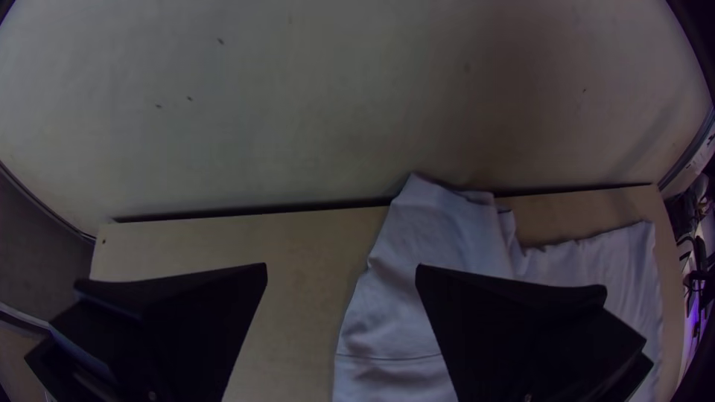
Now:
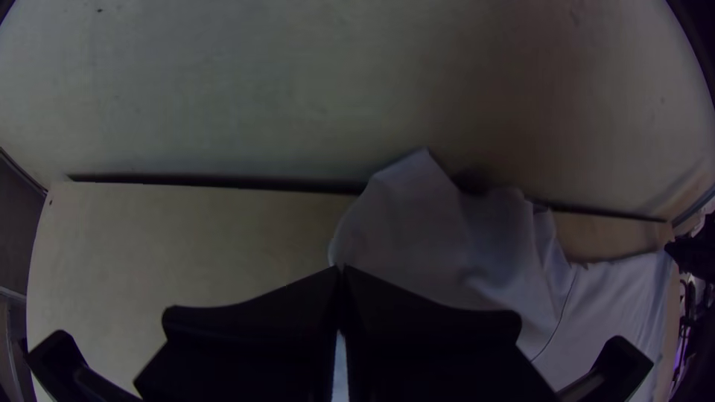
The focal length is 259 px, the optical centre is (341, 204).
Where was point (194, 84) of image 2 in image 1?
[235, 154]
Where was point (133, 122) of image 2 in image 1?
[187, 177]
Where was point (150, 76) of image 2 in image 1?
[203, 149]
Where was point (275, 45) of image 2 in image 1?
[283, 131]
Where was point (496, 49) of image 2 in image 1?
[410, 110]
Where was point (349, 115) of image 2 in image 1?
[332, 162]
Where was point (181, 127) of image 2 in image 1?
[224, 179]
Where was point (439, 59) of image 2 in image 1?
[376, 124]
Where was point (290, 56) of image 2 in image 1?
[293, 136]
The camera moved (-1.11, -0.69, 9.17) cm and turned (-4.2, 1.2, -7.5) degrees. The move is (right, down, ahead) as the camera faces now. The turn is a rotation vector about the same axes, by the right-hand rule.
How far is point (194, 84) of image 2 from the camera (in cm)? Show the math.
In image 1: (235, 154)
Lens distortion: too large to triangulate
Depth ≈ 10.8 cm
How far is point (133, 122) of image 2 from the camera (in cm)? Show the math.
In image 1: (187, 177)
Lens distortion: too large to triangulate
Depth ≈ 12.6 cm
